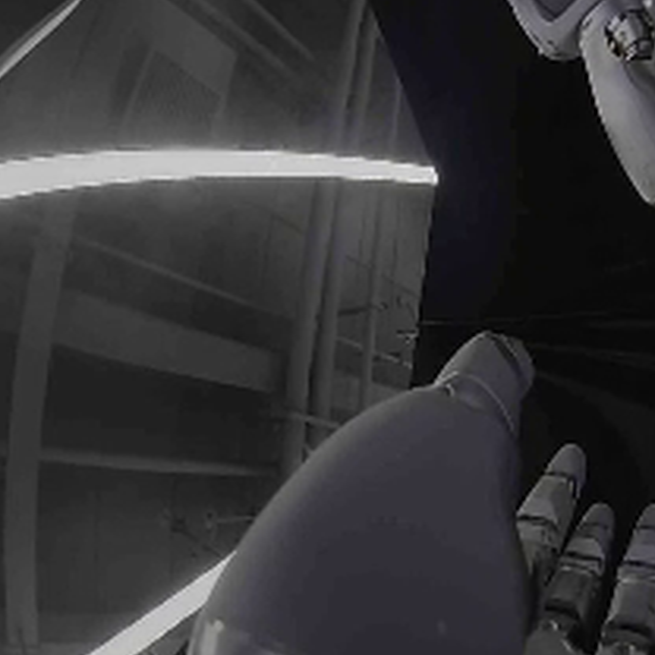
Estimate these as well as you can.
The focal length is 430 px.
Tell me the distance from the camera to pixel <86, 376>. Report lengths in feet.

Around 6.5 feet.

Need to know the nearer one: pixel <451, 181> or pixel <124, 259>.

The closer one is pixel <451, 181>.

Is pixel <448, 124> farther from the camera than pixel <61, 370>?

No.

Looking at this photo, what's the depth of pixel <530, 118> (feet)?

4.3 feet from the camera.

